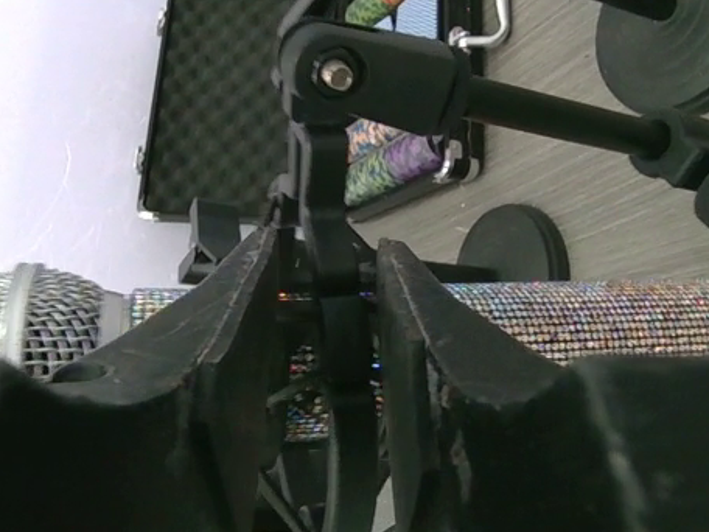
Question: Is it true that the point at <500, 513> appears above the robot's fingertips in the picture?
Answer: No.

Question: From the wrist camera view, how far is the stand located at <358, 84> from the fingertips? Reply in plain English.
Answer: My estimate: 3.9 centimetres.

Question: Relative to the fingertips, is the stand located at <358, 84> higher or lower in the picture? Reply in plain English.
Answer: In the picture, the stand located at <358, 84> appears higher than the fingertips.

